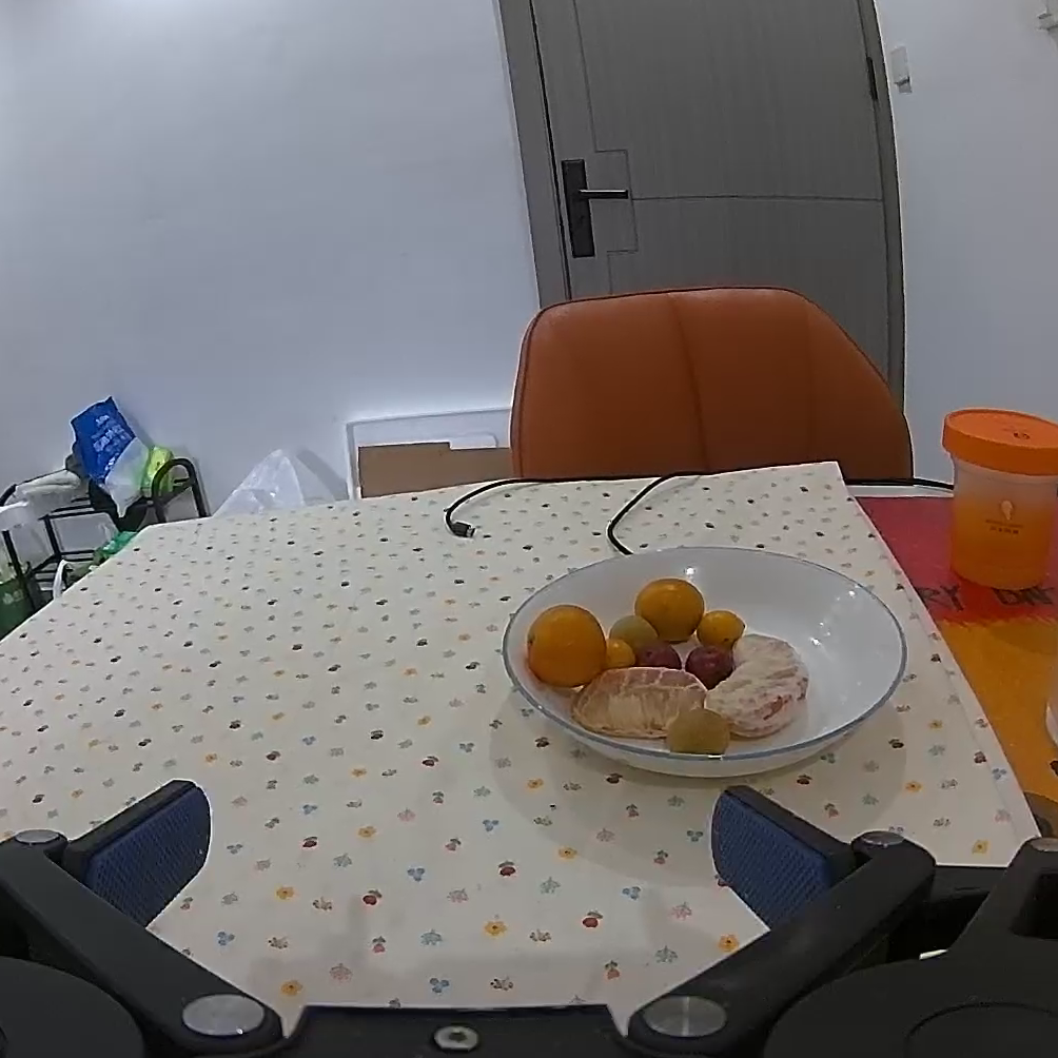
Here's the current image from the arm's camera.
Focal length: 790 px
Operator: Not the length, the width: how wide is the big orange at pixel (565, 645) (meters)? Return JSON.
Robot: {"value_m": 0.04}
Operator: How much distance lies between the white bowl at pixel (844, 631) and the orange jar at pixel (1004, 511), point to point (meters)? Return JSON.
Robot: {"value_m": 0.18}
Operator: Let me know the depth of the orange jar at pixel (1004, 511). Report lengths in meters. Return JSON.
Robot: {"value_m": 0.43}
